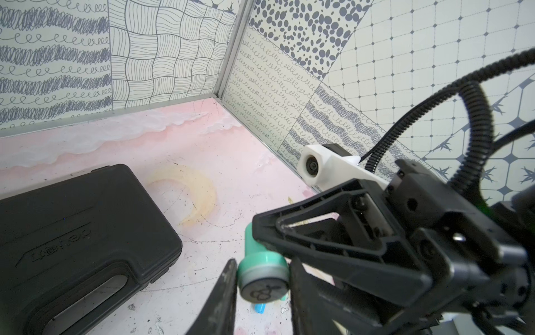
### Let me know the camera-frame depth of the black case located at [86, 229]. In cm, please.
25.1 cm, roughly.

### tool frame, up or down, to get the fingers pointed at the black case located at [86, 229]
You'd move down.

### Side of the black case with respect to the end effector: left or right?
Left, that's it.

